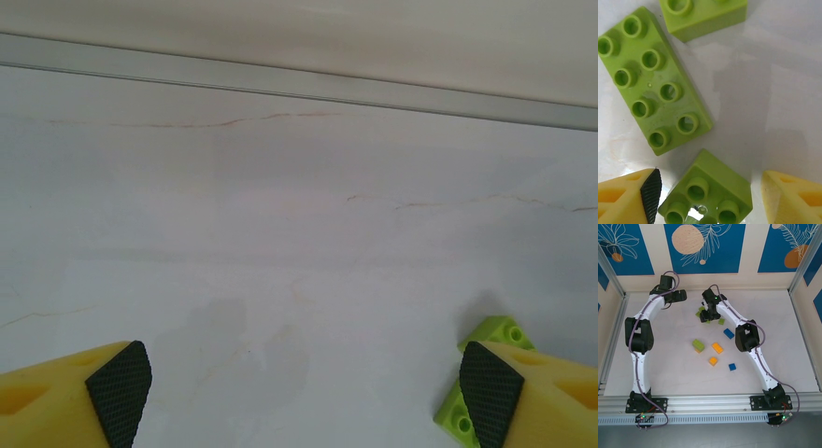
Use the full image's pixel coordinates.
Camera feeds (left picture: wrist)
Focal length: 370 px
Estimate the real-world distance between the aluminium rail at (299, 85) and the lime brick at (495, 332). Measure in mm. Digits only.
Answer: 199
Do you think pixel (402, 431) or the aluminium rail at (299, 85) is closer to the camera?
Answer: pixel (402, 431)
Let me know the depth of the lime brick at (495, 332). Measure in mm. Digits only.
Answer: 214
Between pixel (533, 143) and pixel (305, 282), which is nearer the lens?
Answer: pixel (305, 282)
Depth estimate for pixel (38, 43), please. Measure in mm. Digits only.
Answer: 218
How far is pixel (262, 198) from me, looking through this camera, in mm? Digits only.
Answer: 222
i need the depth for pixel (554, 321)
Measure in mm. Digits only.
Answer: 244
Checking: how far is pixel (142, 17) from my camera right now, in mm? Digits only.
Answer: 228
